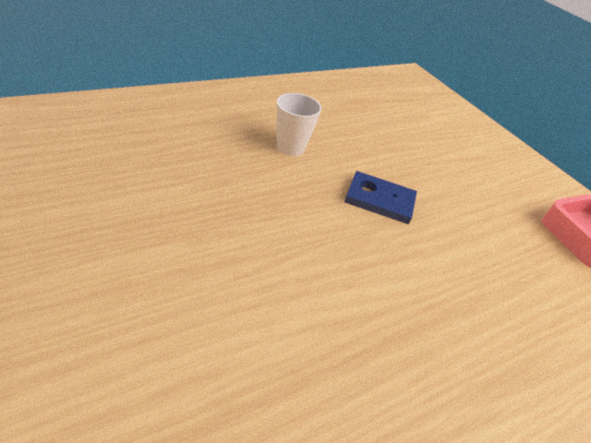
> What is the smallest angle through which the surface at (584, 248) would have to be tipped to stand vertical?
about 0 degrees
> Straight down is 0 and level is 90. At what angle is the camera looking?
about 47 degrees
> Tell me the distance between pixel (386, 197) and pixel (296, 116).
about 11.7 cm
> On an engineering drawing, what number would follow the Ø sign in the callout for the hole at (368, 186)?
about 1.7 cm
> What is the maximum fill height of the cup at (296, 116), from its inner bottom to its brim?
about 5.0 cm
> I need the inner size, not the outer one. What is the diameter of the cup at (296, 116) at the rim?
about 4.2 cm
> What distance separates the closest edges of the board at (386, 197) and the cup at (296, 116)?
about 5.9 cm
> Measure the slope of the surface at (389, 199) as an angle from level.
about 2 degrees
